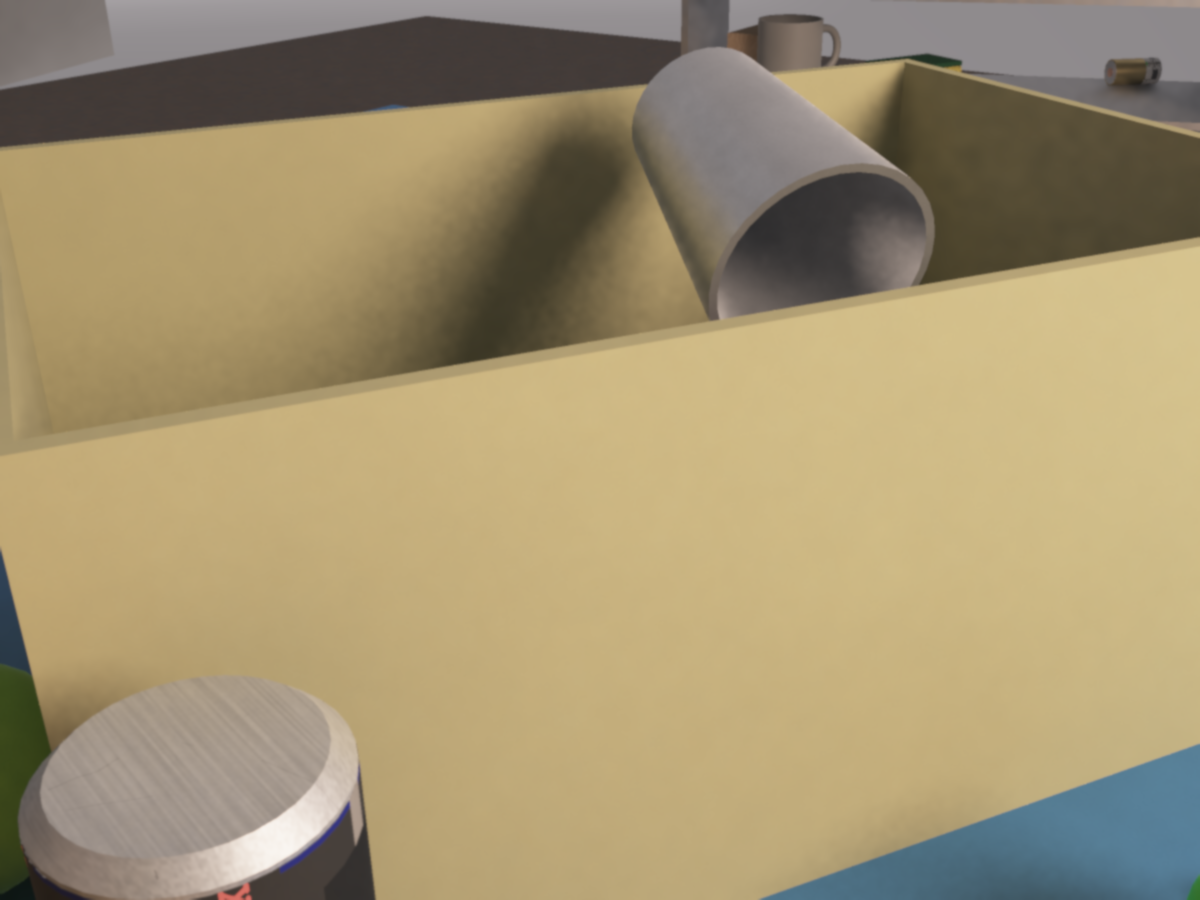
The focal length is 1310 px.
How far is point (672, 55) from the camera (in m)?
5.171
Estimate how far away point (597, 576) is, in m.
0.293
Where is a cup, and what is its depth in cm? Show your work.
Pixel: (752, 157)
Edge pixels: (669, 227), (863, 143)
Size in the image = sqrt((863 - 669)^2 + (227 - 143)^2) = 211 px
Actual size ≈ 6.9 cm
Distance from the camera = focal length * actual size / size in the image = 1310 * 6.9 / 211 = 42.8 cm
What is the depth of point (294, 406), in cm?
24.7
